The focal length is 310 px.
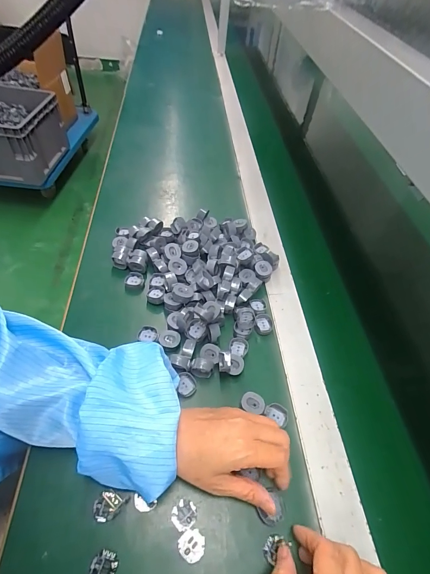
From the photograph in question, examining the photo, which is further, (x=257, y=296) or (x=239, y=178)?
(x=239, y=178)

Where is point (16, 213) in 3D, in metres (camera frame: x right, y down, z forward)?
(-1.038, -0.385, 1.603)

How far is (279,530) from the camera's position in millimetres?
301

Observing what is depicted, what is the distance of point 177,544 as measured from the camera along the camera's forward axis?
286 mm

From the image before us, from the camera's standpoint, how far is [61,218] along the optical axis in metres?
1.598

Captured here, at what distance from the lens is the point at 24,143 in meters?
1.322

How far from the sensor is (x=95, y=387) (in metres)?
0.291

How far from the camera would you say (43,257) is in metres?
1.444

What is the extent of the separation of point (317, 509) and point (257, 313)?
0.767ft

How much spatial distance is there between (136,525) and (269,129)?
102.3 cm

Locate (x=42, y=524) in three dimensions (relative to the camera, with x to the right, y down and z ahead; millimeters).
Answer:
(-161, 221, 285)

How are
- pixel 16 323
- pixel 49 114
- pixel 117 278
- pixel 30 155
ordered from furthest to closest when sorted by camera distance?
pixel 49 114 → pixel 30 155 → pixel 117 278 → pixel 16 323

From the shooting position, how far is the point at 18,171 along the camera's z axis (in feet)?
4.635

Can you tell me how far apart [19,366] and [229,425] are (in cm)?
21.5

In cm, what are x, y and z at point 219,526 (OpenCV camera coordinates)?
(0.4, 23.4, 29.9)

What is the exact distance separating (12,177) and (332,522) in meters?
1.720

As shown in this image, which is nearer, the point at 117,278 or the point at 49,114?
the point at 117,278

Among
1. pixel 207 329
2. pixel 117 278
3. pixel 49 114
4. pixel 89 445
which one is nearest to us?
pixel 89 445

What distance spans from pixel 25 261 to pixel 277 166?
122.8cm

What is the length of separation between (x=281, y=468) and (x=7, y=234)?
168.6cm

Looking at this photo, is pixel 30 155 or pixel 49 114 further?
pixel 49 114

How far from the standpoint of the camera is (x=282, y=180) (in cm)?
100.2

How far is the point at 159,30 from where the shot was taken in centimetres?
136.8
